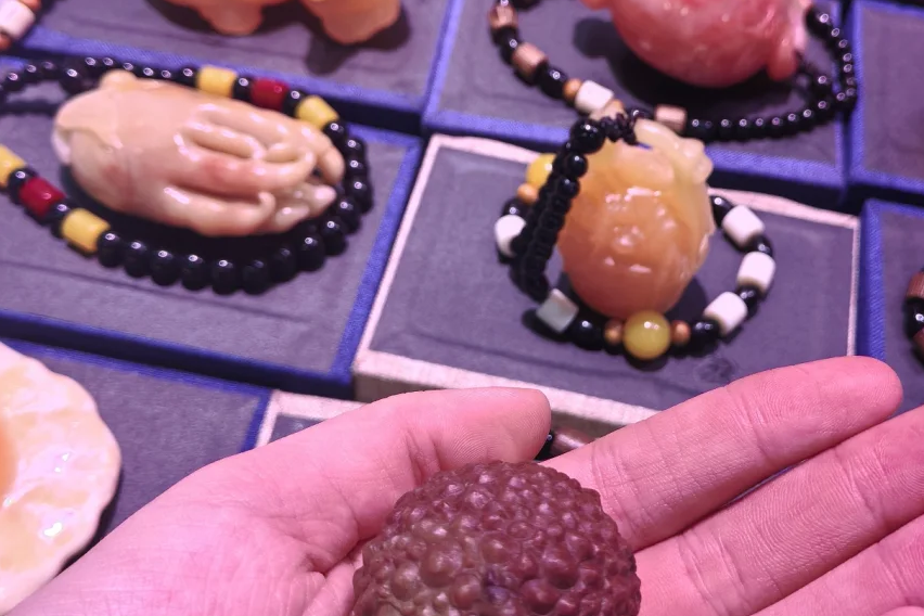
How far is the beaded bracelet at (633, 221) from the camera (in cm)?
30.1
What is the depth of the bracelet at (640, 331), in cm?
30.1
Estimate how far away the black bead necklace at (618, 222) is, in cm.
30.1
